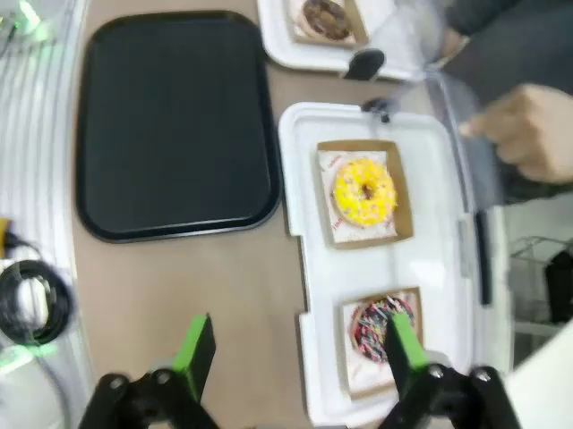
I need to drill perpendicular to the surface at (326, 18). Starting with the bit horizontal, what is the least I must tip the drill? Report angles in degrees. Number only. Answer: 86
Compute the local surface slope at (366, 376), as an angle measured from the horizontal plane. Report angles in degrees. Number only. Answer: 8
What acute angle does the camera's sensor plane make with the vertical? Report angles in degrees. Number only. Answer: 71
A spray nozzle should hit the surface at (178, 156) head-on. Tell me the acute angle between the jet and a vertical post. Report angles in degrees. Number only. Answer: 1
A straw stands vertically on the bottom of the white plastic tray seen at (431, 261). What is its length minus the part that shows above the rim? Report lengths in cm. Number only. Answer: 2.4
